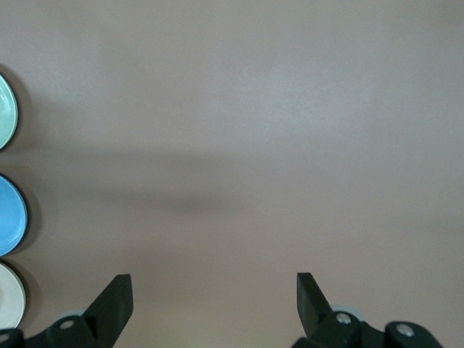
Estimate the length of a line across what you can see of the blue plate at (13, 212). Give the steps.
True span ≈ 13.6 cm
Edges: (13, 185), (13, 249)
Span in pixels = 249 − 185 = 64 px
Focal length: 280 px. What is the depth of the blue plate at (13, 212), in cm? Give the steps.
Distance from the camera = focal length × true span / span in pixels = 280 × 13.6 / 64 = 59.5 cm
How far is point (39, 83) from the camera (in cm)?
55.4
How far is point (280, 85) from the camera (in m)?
0.543
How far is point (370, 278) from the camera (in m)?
0.601
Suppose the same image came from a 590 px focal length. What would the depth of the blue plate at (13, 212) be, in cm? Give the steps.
Distance from the camera = focal length × true span / span in pixels = 590 × 13.6 / 64 = 125.4 cm
